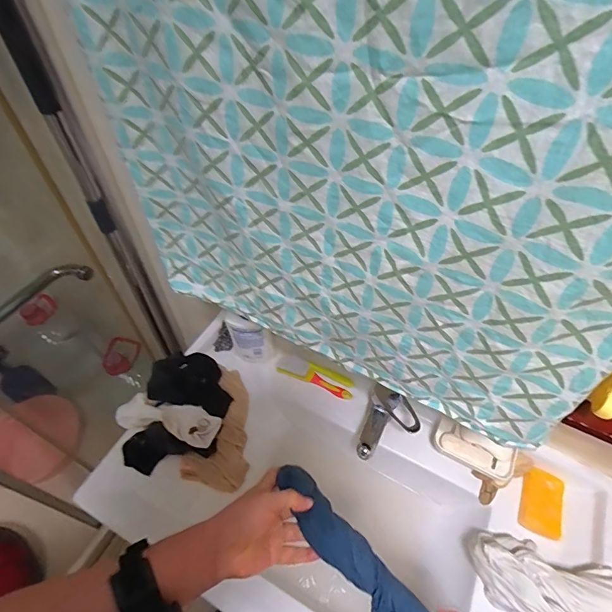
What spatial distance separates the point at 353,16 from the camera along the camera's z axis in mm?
257

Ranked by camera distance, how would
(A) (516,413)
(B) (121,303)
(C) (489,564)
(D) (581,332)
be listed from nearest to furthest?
(D) (581,332), (A) (516,413), (C) (489,564), (B) (121,303)

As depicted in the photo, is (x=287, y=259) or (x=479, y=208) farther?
(x=287, y=259)

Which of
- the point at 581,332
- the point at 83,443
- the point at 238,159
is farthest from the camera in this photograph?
the point at 83,443

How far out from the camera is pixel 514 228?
28.5cm

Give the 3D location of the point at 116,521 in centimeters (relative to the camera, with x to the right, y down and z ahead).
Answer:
(-32.6, 37.1, 68.5)

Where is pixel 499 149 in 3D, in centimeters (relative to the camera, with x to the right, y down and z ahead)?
(13.0, -10.5, 26.7)

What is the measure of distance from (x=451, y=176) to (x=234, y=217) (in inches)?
9.32

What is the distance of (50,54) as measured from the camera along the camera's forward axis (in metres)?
0.506

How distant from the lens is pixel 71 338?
1665mm

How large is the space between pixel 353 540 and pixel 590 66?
0.481m

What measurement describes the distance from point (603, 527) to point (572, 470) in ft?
0.306

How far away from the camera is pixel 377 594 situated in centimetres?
42.7

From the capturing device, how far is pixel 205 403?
79.8 cm

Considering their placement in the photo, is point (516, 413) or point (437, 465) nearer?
point (516, 413)

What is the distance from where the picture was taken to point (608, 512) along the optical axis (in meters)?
0.649

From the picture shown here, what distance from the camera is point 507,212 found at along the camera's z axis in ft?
0.920

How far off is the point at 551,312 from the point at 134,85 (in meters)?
0.428

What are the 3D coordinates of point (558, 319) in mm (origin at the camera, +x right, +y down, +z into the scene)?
(202, 11, 319)

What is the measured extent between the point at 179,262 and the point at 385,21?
406 mm

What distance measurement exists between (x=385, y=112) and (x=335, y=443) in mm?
723

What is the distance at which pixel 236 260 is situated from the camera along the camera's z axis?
19.96 inches

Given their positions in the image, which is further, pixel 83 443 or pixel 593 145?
pixel 83 443
